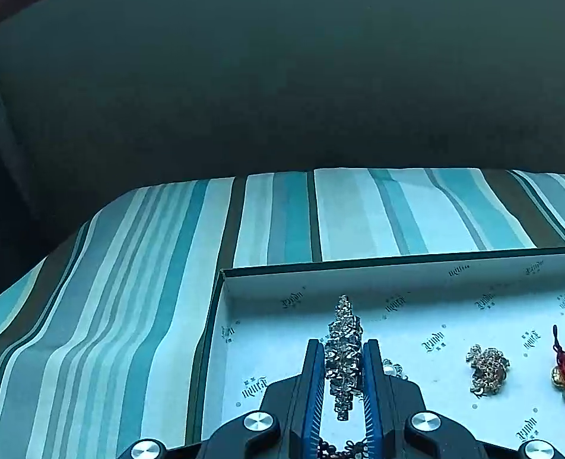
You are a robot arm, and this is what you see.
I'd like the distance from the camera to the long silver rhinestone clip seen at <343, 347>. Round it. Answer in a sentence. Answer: Seen from the camera, the long silver rhinestone clip seen at <343, 347> lies at a depth of 0.12 m.
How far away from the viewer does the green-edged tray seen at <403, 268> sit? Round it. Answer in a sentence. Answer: The green-edged tray seen at <403, 268> lies at roughly 0.25 m from the camera.
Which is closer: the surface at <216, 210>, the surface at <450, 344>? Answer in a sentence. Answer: Checking the surface at <216, 210> against the surface at <450, 344>, the one with less depth is the surface at <450, 344>.
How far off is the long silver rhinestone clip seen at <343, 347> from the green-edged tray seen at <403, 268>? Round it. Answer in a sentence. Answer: Taking depth into account, the green-edged tray seen at <403, 268> and the long silver rhinestone clip seen at <343, 347> are 0.15 m apart.
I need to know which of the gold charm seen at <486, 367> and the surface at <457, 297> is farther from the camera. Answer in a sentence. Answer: From the camera's viewpoint, the farther of the gold charm seen at <486, 367> and the surface at <457, 297> is the surface at <457, 297>.
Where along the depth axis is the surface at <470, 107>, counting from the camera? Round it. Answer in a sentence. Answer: From the viewpoint of this photo, the surface at <470, 107> is 0.60 m away.
